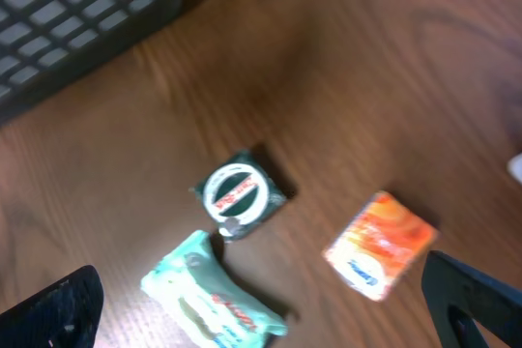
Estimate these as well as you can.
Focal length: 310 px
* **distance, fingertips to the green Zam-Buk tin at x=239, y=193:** 18.7 cm
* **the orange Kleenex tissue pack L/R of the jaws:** right
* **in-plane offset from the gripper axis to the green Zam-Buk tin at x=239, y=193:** left 1.4 cm; down 6.2 cm
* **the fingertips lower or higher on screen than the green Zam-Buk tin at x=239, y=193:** lower
